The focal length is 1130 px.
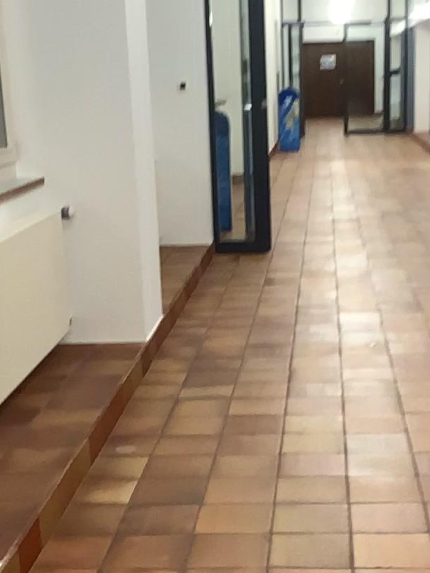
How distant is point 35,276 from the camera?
4.77 metres

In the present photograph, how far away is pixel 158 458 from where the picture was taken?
4133mm

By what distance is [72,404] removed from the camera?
4.57m

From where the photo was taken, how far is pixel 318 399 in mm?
4751
